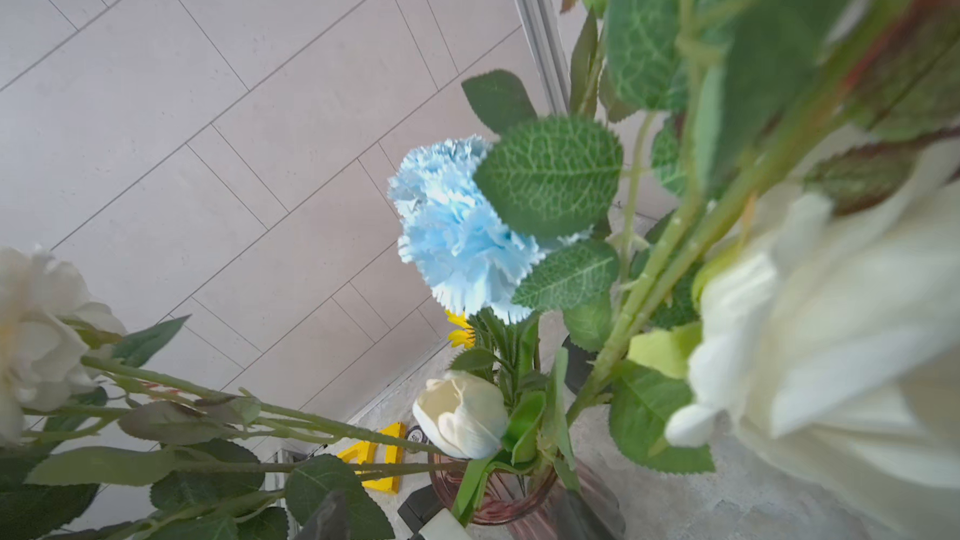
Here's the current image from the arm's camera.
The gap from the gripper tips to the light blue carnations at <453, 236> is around 2.9 inches.
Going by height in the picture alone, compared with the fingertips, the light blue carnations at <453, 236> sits higher.
